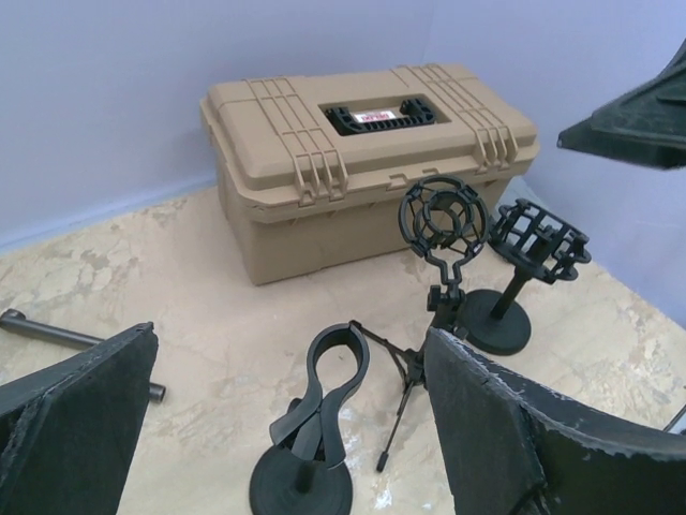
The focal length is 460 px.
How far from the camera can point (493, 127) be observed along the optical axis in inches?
24.98

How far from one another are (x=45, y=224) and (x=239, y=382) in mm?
402

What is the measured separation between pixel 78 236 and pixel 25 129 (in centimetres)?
17.0

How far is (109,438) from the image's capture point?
108 mm

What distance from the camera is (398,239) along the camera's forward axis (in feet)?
2.36

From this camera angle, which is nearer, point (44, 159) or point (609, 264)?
point (44, 159)

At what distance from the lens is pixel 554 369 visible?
647 mm

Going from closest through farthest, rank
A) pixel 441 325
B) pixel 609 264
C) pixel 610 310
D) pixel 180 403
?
pixel 441 325, pixel 180 403, pixel 610 310, pixel 609 264

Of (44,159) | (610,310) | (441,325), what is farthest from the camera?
(610,310)

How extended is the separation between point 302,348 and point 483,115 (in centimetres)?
40.8

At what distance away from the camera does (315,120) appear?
583mm

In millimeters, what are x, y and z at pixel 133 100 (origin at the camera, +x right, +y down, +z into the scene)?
(-302, -226, 645)

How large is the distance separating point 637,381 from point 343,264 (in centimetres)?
44.2

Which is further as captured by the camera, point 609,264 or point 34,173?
point 609,264

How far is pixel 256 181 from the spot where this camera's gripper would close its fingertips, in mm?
388

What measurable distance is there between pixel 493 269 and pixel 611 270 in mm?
235

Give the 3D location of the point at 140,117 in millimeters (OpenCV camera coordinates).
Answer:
(-302, -209, 670)

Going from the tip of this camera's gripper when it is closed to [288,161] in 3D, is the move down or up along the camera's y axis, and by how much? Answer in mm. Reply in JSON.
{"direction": "up", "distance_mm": 134}

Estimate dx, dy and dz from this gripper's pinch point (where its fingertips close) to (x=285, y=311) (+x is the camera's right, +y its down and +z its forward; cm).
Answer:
(-6.4, 5.0, 49.4)

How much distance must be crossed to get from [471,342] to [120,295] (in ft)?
1.61

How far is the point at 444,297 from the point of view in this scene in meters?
0.45

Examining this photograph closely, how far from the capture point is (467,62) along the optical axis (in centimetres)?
90.5

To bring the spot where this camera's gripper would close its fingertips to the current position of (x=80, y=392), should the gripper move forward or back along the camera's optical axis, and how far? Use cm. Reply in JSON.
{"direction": "back", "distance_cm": 5.3}

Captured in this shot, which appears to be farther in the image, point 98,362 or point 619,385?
point 619,385

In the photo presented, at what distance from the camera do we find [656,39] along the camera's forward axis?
66.7 centimetres

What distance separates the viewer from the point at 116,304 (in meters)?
0.61

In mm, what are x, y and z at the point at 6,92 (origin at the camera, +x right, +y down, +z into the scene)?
(-415, -203, 541)
